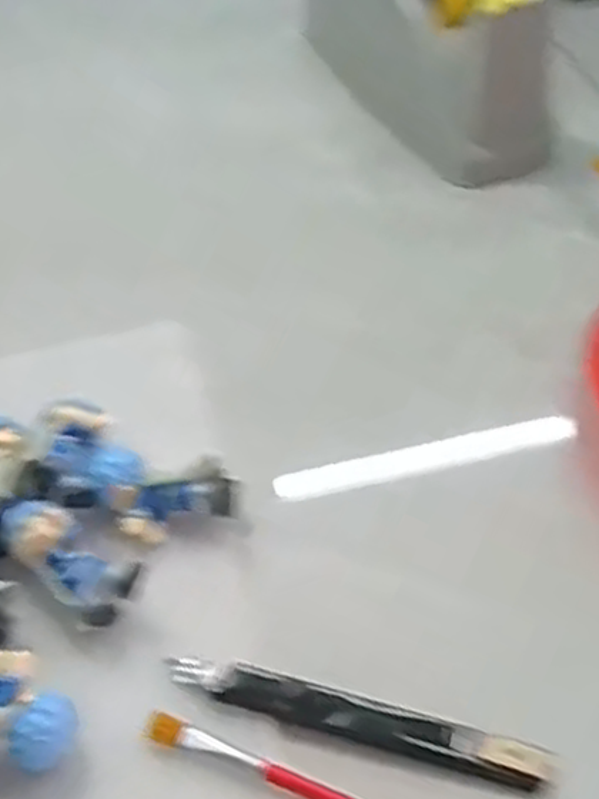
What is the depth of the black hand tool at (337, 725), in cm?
36.6
